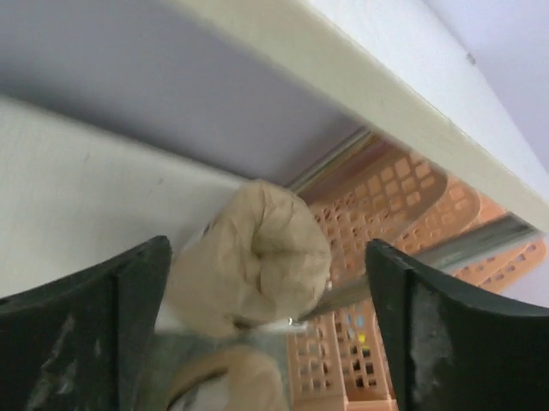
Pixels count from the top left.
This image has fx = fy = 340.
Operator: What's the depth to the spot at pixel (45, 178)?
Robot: Approximately 0.293 m.
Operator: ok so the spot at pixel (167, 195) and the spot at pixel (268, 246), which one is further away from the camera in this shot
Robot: The spot at pixel (167, 195).
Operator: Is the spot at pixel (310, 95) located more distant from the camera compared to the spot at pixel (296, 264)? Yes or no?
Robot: Yes.
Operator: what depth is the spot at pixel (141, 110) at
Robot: Approximately 0.356 m.
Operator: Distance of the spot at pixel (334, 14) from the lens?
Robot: Approximately 0.077 m.
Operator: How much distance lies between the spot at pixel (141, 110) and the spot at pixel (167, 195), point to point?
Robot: Approximately 0.094 m.
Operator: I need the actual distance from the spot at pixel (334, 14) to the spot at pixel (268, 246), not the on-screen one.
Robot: Approximately 0.208 m.
